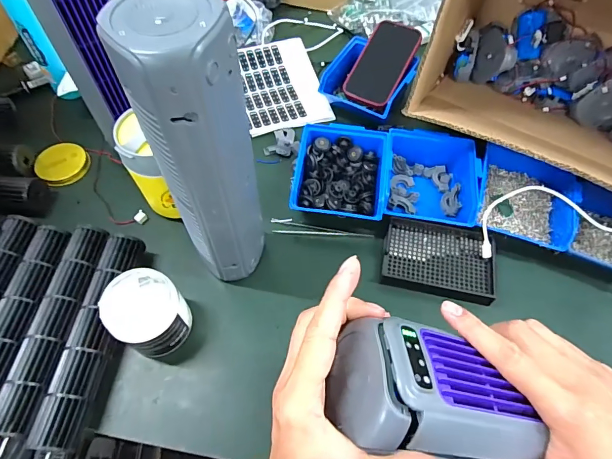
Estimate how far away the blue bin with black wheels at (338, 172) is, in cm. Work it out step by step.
Edge pixels: (295, 165), (386, 176)
Actual size parallel to the image plane ≈ 12.4 cm
Size in the image = sqrt((386 - 295)^2 + (176 - 165)^2) = 92 px
Focal length ≈ 390 px
Depth = focal length * actual size / size in the image = 390 * 12.4 / 92 = 52.6 cm
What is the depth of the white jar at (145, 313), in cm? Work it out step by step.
Edge pixels: (115, 277), (175, 350)
Actual size parallel to the image plane ≈ 10.3 cm
Size in the image = sqrt((175 - 115)^2 + (350 - 277)^2) = 94 px
Depth = focal length * actual size / size in the image = 390 * 10.3 / 94 = 42.7 cm
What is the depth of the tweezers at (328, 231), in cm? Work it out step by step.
Edge pixels: (272, 230), (373, 234)
Actual size parallel to the image plane ≈ 13.5 cm
Size in the image = sqrt((373 - 272)^2 + (234 - 230)^2) = 101 px
Depth = focal length * actual size / size in the image = 390 * 13.5 / 101 = 52.1 cm
